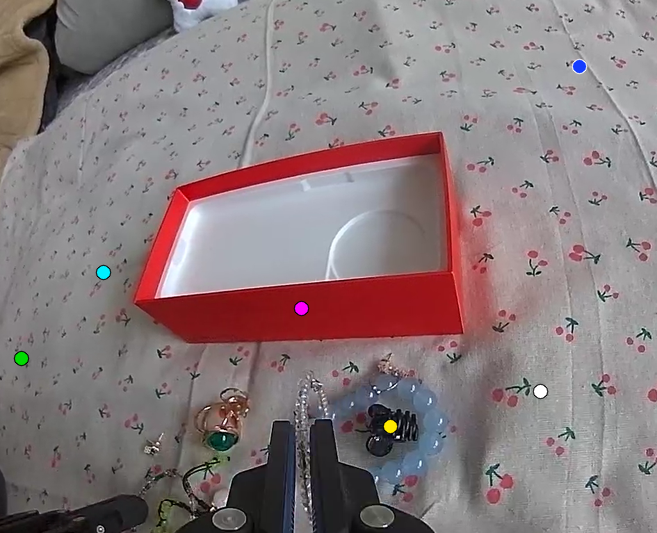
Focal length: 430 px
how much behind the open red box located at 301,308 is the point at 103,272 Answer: Approximately 14.0 centimeters.
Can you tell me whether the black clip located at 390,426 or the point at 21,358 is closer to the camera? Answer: The black clip located at 390,426.
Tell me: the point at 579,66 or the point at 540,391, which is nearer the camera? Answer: The point at 540,391.
